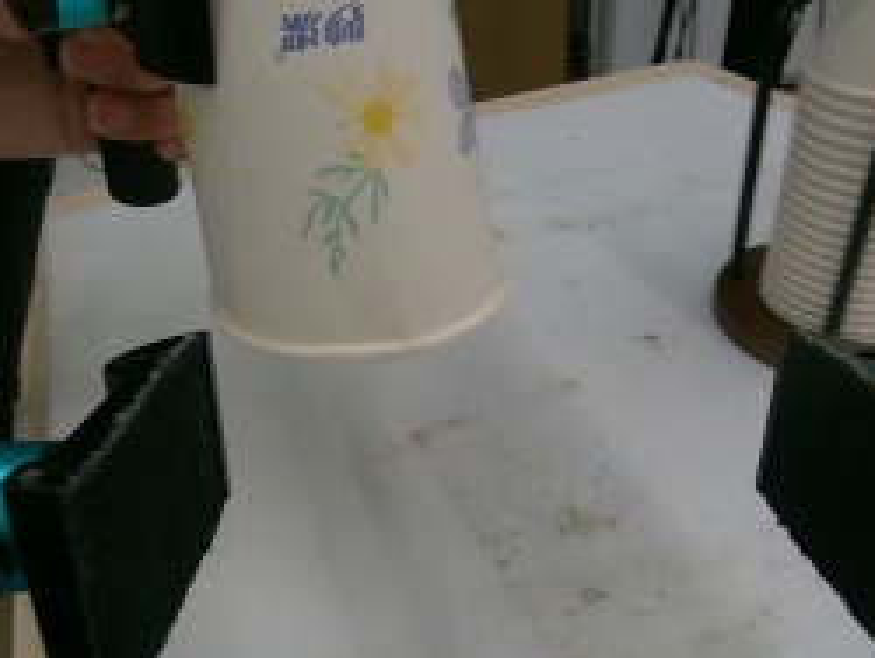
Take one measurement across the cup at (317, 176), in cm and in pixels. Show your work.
Actual size: about 5.8 cm
Edge pixels: (198, 194), (478, 152)
Size in the image = sqrt((478 - 198)^2 + (194 - 152)^2) = 283 px
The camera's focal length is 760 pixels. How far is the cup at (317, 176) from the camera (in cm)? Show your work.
Distance from the camera = focal length * actual size / size in the image = 760 * 5.8 / 283 = 15.6 cm
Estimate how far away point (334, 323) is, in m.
0.154
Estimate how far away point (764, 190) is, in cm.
44.8
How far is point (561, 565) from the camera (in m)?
0.249
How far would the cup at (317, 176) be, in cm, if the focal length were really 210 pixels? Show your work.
Distance from the camera = focal length * actual size / size in the image = 210 * 5.8 / 283 = 4.3 cm
